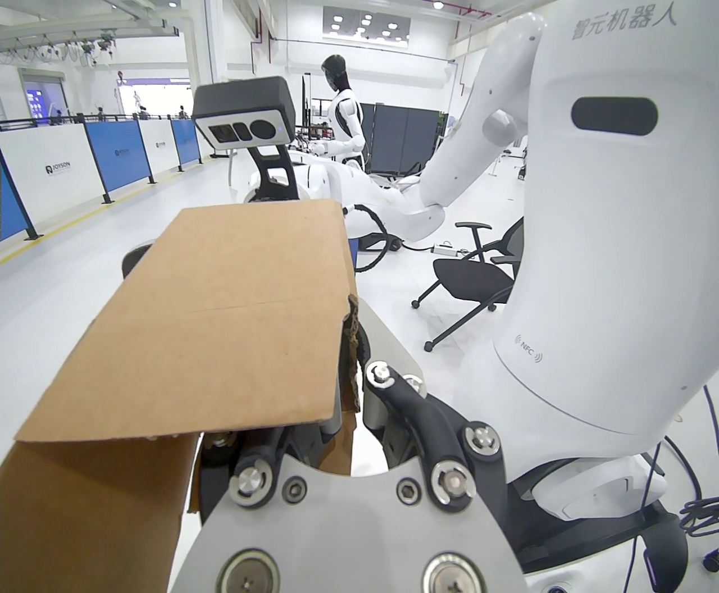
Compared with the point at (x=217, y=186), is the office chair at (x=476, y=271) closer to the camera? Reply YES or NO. YES.
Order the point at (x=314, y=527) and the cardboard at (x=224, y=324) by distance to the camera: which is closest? In this photo, of the point at (x=314, y=527) and the cardboard at (x=224, y=324), the one closer to the camera is the point at (x=314, y=527).
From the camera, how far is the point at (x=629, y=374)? By my estimate, the point at (x=629, y=374) is 22.5 centimeters from the camera.
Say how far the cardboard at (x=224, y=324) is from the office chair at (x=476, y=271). The real-world distance between the cardboard at (x=224, y=324) and the office chair at (x=476, y=271) is approximately 171.0 centimeters.
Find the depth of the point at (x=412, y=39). The camera is separated from the point at (x=412, y=39) by 564.7 centimeters.
